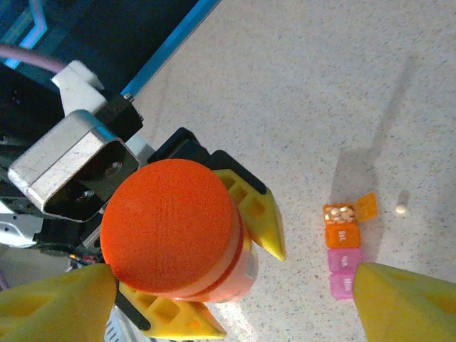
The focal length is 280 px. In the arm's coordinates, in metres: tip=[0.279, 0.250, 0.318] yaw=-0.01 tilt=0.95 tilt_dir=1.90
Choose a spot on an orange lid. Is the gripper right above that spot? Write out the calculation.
Orange lid: at (169, 234)
Where the gripper would land: (233, 277)
Gap right in the picture ≈ -0.015 m
Gap up in the picture ≈ 0.013 m
Picture right, in the arm's axes = (cos(yaw), sin(yaw)) = (cos(-0.01), sin(-0.01)) = (1.000, -0.010)
Picture up, in the arm's axes = (-sin(yaw), cos(yaw)) = (0.010, 1.000)
Move = gap right × picture right + gap up × picture up = -0.015 × (1.000, -0.010) + 0.013 × (0.010, 1.000) = (-0.015, 0.013) m
Target = tip + move = (0.279, 0.250) + (-0.015, 0.013) = (0.264, 0.263) m
Length of the move = √((-0.015)² + 0.013²) = 0.01985 m
Lined up (within 0.02 m)? 0.01985 < 0.02, so yes
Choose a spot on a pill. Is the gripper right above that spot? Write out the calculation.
Pill: at (401, 208)
Where the gripper would land: (233, 277)
Gap right in the picture ≈ 0.091 m
Gap up in the picture ≈ 0.092 m
Picture right, in the arm's axes = (cos(yaw), sin(yaw)) = (cos(-0.01), sin(-0.01)) = (1.000, -0.010)
Picture up, in the arm's axes = (-sin(yaw), cos(yaw)) = (0.010, 1.000)
Move = gap right × picture right + gap up × picture up = 0.091 × (1.000, -0.010) + 0.092 × (0.010, 1.000) = (0.092, 0.091) m
Target = tip + move = (0.279, 0.250) + (0.092, 0.091) = (0.371, 0.341) m
Length of the move = √(0.092² + 0.091²) = 0.129 m
Lined up (within 0.02 m)? 0.129 ≥ 0.02, so no
